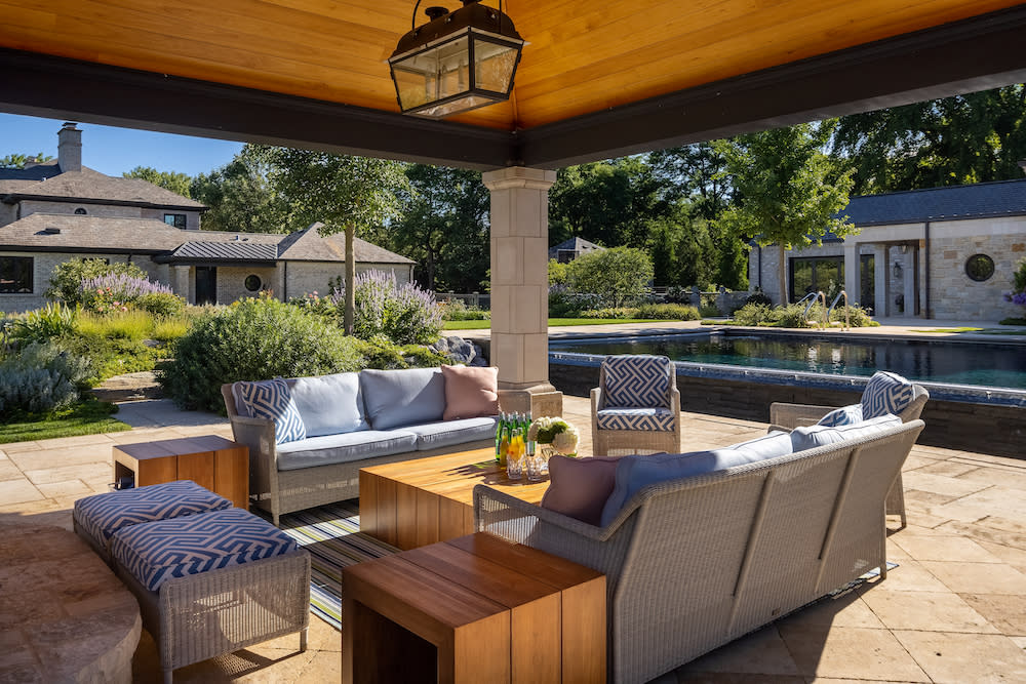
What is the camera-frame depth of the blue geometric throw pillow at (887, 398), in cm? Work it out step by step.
Edge pixels: (861, 396), (914, 396)
Physical size across the line of sight ≈ 28.5 cm
Size in pixels = 914 - 861 = 53 px
Focal length ≈ 740 px
Distance = focal length × physical size / size in pixels = 740 × 28.5 / 53 = 397.9 cm
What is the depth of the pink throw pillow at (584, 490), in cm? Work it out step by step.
Edge pixels: (605, 456), (592, 524)
Physical size across the line of sight ≈ 24.1 cm
Size in pixels = √((605 - 592)² + (524 - 456)²) = 69 px
Distance = focal length × physical size / size in pixels = 740 × 24.1 / 69 = 258.5 cm
